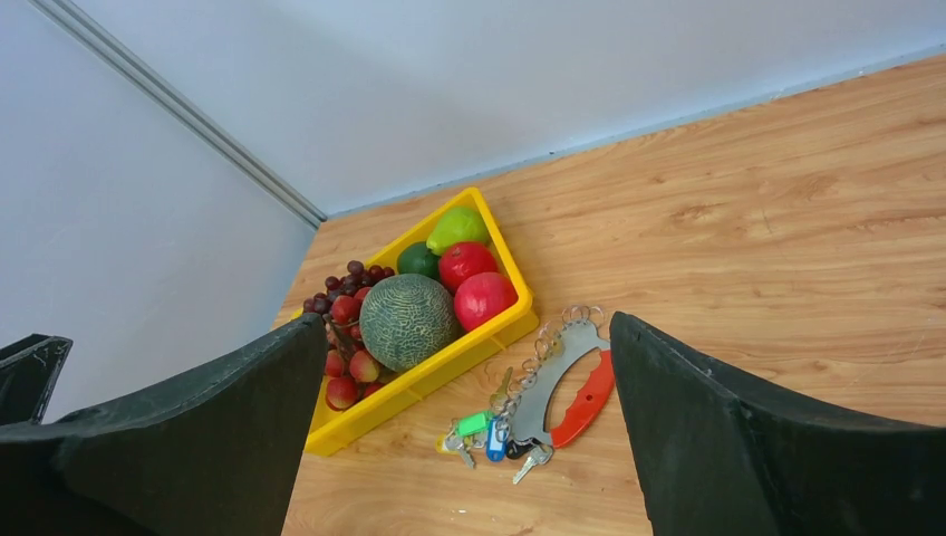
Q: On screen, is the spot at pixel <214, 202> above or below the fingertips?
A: Above
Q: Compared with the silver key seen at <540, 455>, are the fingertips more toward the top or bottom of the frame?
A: Top
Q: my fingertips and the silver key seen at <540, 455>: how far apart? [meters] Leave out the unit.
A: 0.37
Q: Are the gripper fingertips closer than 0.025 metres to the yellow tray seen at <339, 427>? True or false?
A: False
